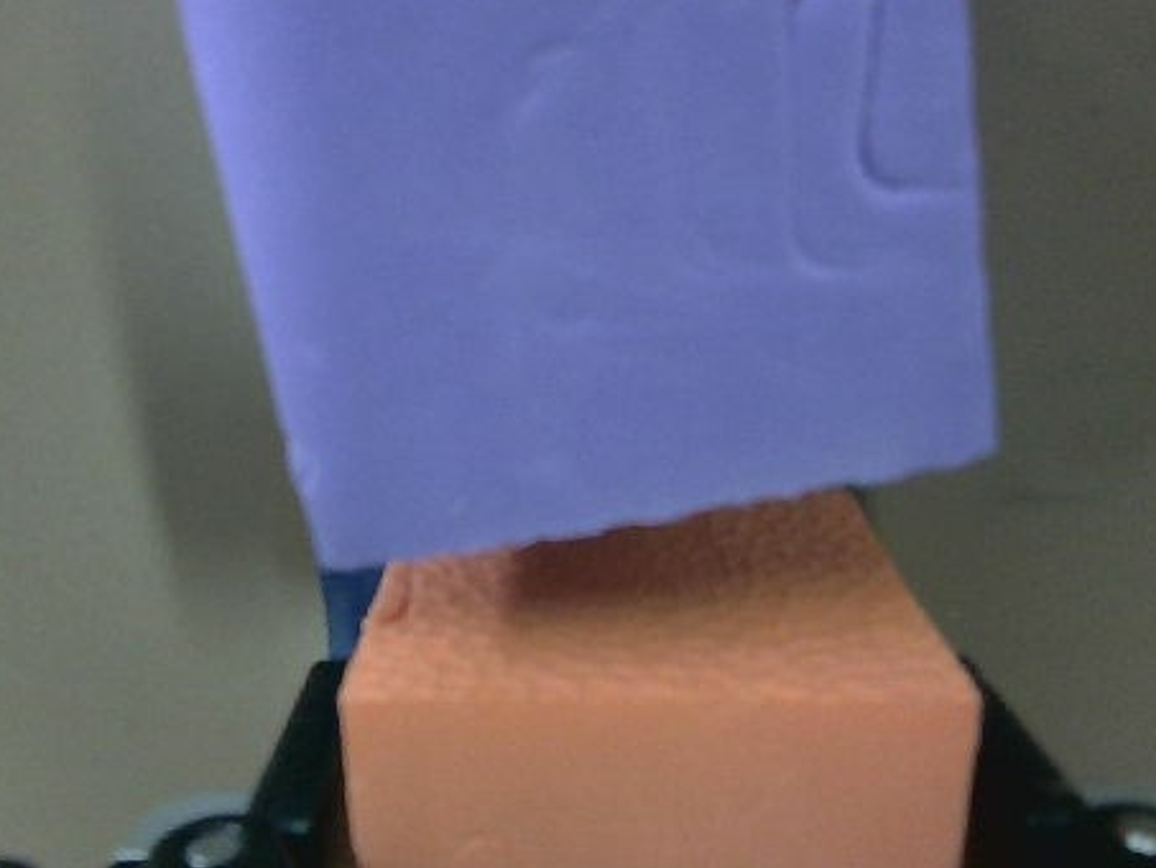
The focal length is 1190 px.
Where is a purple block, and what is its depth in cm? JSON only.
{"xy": [575, 190], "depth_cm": 9.2}
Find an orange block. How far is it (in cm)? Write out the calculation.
Position in the image: (652, 830)
Edge pixels: (345, 762), (973, 762)
Apparent size = 973 - 345 = 628 px
Physical size ≈ 5.7 cm
Depth = focal length × physical size / apparent size = 1190 × 5.7 / 628 = 10.8 cm
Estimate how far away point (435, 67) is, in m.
0.090
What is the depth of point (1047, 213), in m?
0.152
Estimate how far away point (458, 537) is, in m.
0.099
